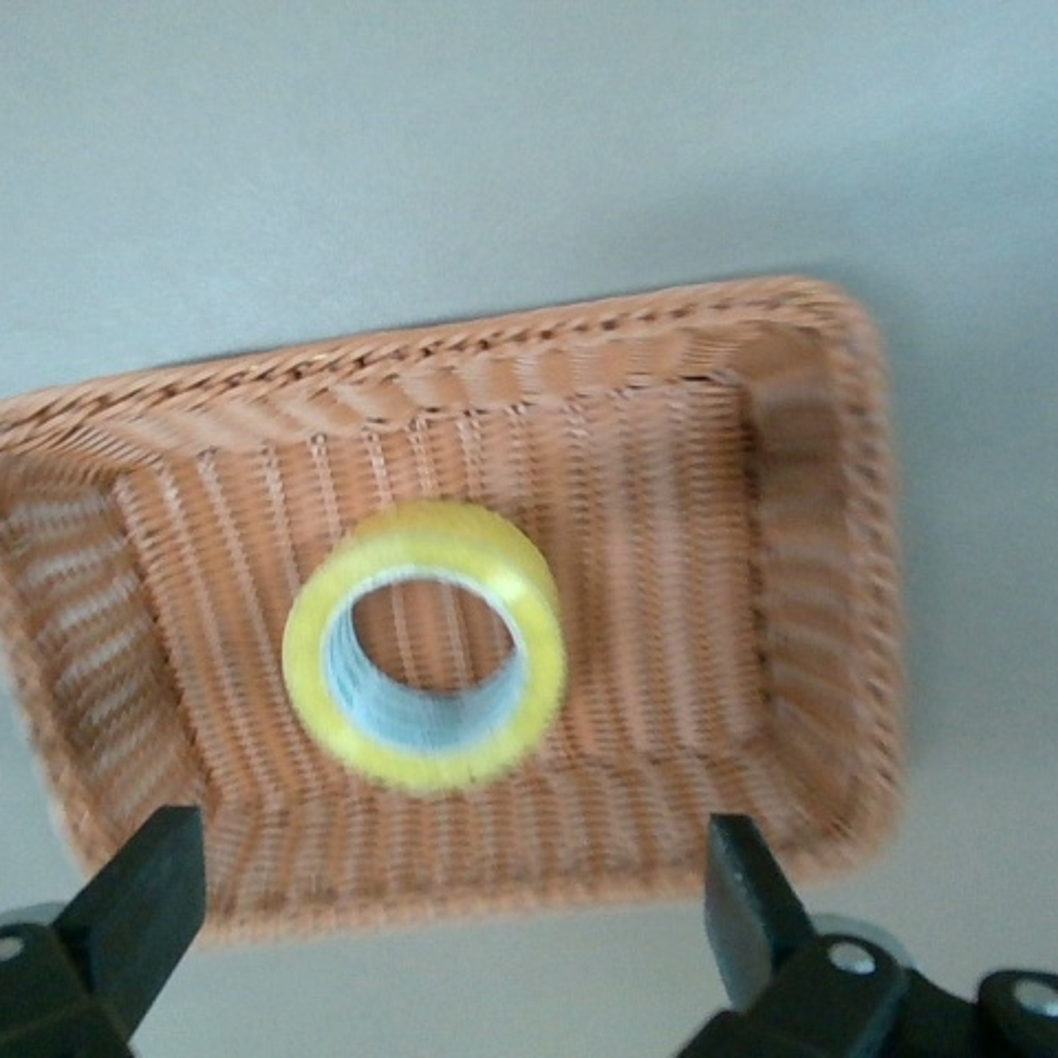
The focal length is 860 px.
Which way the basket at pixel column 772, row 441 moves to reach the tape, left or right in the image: left.
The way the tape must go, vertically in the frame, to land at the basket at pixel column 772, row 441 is up.
